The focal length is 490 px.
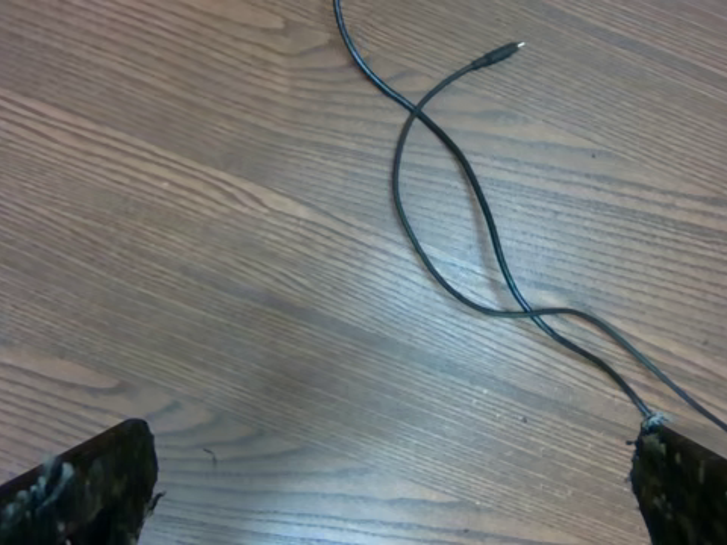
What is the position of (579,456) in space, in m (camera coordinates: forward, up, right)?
(0.352, -0.136, 0.160)

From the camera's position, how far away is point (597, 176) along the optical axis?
0.363m

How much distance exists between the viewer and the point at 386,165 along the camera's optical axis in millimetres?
361

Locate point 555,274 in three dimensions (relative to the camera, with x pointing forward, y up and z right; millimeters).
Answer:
(359, -2, 144)

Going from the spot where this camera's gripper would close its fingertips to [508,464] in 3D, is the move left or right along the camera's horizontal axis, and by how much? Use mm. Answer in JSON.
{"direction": "right", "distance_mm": 100}

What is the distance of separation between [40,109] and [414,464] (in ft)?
1.195

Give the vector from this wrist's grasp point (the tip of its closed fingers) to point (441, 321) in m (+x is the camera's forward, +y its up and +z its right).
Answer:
(0.261, -0.002, 0.051)

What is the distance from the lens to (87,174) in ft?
1.174

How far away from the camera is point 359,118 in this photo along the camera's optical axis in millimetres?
363

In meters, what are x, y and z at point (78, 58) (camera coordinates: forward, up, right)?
(0.362, 0.152, -0.202)

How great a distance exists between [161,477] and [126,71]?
28.7 cm

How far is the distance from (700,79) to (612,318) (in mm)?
205

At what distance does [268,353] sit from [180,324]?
64 millimetres

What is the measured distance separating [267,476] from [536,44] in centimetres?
37.6

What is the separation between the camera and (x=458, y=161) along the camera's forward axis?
36.2 cm

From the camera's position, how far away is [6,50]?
14.24 inches

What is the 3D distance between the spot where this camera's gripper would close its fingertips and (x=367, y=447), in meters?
0.271

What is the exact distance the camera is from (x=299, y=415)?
1.151 ft

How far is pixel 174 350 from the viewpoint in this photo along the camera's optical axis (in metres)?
0.352

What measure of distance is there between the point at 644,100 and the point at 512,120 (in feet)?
0.354

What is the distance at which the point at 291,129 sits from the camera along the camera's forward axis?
361mm

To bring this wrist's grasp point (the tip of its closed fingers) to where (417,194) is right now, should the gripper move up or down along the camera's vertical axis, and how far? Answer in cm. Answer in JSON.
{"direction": "up", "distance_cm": 9.1}
